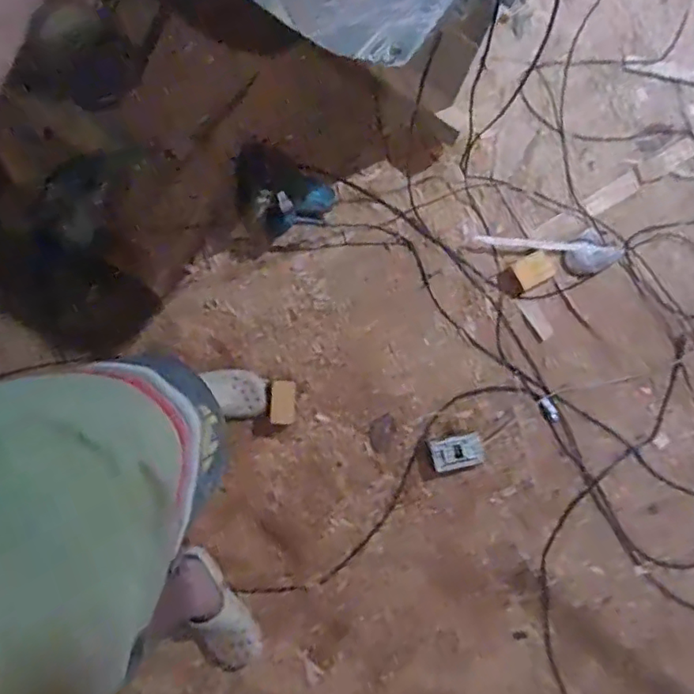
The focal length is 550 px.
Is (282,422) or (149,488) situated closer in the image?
(149,488)

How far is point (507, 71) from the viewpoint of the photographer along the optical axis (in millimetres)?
1333

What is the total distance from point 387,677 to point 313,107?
1.306 meters

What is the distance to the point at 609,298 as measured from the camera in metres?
1.353

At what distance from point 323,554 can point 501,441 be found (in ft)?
1.596

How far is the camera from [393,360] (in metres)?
1.358

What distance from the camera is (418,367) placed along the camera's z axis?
1365 mm

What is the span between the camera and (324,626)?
1325 millimetres

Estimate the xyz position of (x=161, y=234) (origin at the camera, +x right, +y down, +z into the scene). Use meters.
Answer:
(-0.446, -0.276, 1.308)

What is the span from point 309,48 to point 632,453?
123.2 centimetres

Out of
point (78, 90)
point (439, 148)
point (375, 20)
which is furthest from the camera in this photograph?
point (439, 148)

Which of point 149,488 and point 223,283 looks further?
point 223,283

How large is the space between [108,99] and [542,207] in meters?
1.063

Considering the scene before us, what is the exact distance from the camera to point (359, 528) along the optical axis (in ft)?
4.399

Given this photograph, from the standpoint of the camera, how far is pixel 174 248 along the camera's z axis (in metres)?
1.322

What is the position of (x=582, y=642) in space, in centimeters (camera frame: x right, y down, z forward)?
(54.1, 66.8, 136.4)

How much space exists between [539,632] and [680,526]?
1.335ft

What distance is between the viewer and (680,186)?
1.368m

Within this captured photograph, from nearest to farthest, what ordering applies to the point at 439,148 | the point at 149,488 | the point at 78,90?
the point at 149,488 → the point at 78,90 → the point at 439,148

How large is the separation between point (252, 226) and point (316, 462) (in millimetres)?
593

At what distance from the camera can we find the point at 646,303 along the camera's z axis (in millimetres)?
1343

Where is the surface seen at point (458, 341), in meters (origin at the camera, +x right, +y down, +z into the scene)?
(0.273, -0.021, 1.367)
